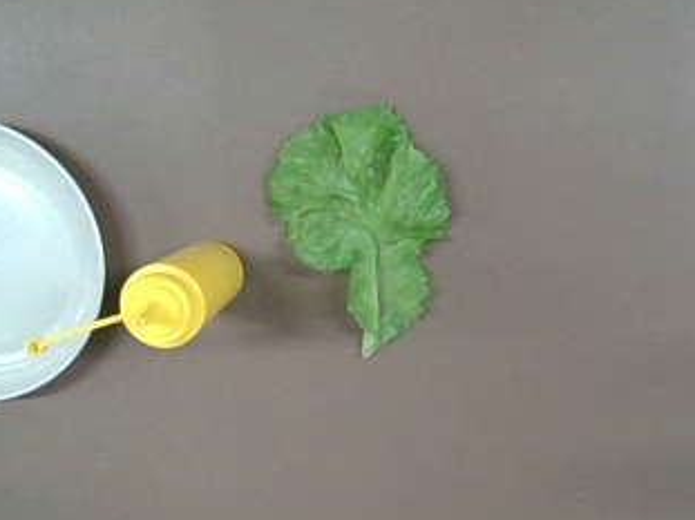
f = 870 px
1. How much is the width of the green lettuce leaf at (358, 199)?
10.7 cm
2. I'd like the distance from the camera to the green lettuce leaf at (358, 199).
58.8 cm
